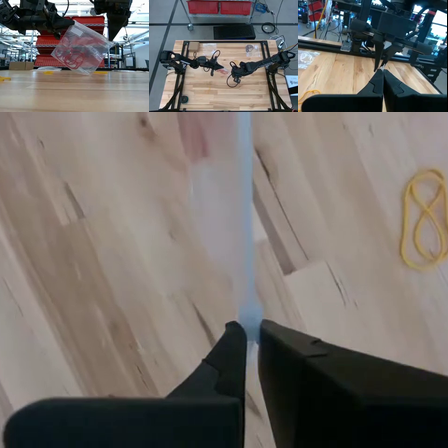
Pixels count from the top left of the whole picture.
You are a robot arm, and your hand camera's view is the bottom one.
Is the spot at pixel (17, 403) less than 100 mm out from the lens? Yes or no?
no
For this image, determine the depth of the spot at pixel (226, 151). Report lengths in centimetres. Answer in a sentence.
The z-distance from the camera to the spot at pixel (226, 151) is 22.0 cm.
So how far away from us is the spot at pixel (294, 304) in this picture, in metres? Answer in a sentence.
The distance between the lens and the spot at pixel (294, 304) is 0.228 m.
